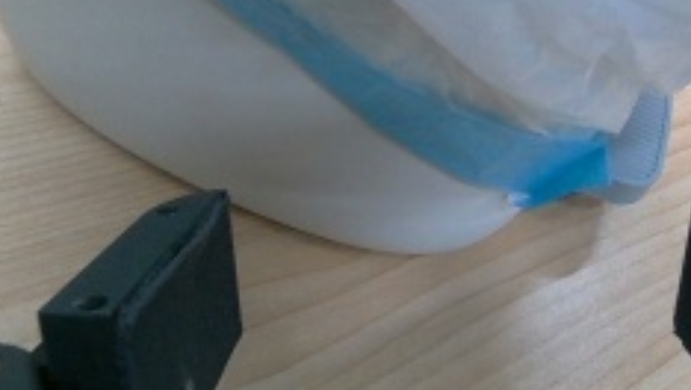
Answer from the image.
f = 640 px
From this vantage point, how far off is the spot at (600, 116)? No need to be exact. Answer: ~5 inches
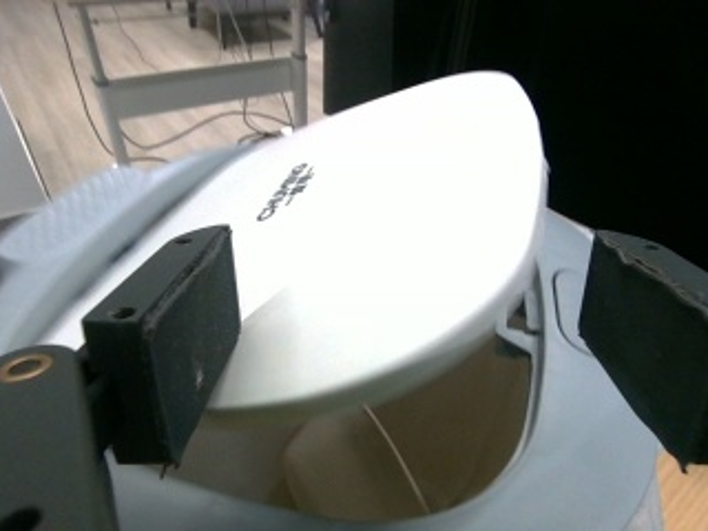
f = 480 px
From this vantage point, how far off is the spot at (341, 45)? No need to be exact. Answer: ~75 inches
